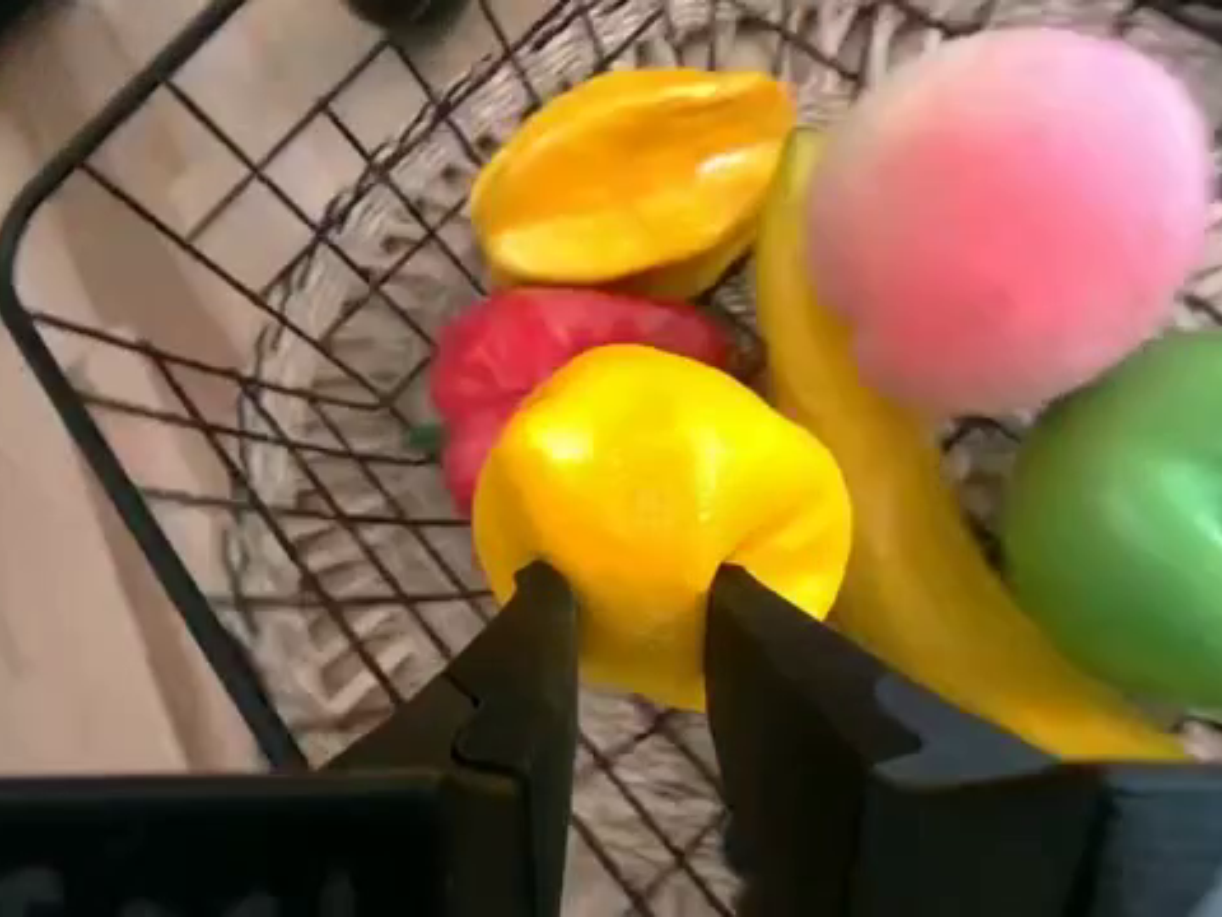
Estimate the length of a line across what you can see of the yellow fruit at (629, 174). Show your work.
True span ≈ 5.4 cm
Endpoints: (621, 283), (638, 72)
Apparent span = sqrt((638 - 621)^2 + (283 - 72)^2) = 212 px
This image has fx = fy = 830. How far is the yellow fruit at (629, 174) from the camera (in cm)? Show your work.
Distance = focal length * true span / apparent span = 830 * 5.4 / 212 = 21.1 cm
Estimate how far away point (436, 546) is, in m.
0.265
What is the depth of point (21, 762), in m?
0.294
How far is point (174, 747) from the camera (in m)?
0.278
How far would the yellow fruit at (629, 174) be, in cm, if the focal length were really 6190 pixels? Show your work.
Distance = focal length * true span / apparent span = 6190 * 5.4 / 212 = 157.7 cm
